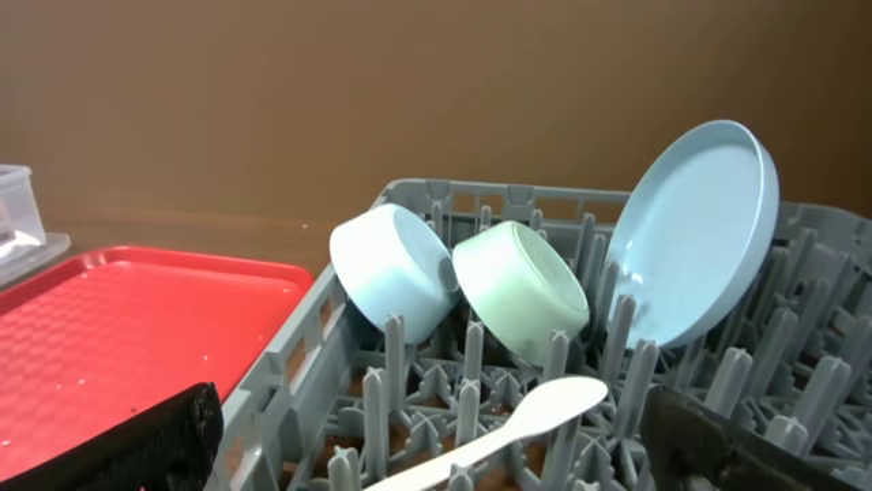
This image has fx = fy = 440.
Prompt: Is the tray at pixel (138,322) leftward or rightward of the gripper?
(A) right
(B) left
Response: B

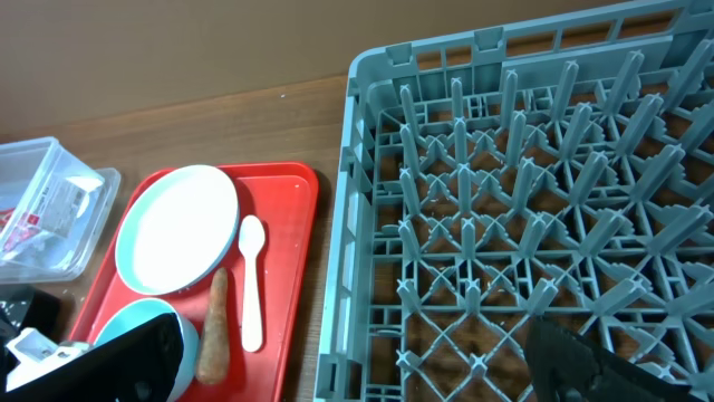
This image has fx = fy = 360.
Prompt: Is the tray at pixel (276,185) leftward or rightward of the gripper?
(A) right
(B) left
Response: B

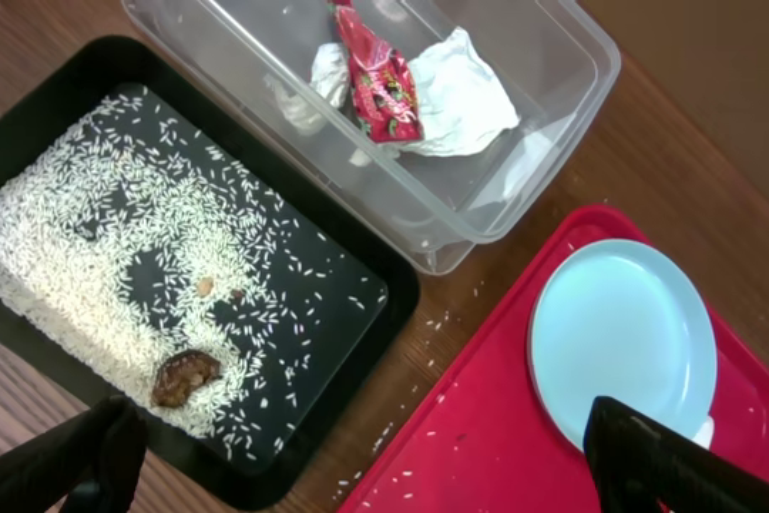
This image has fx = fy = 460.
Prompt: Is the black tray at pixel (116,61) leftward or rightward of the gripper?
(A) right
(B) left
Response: B

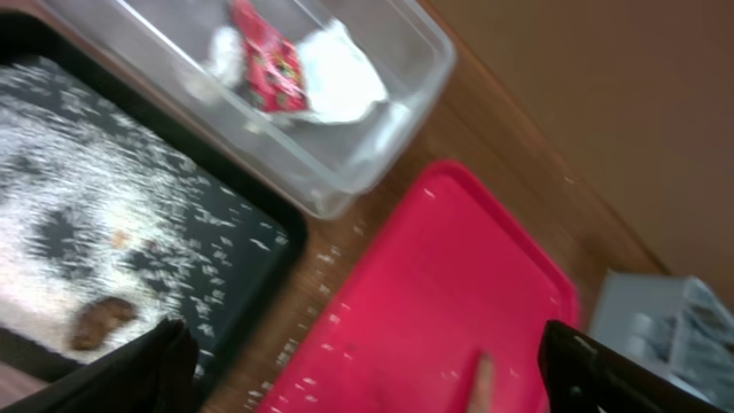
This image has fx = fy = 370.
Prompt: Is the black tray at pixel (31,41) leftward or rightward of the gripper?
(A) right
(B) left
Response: B

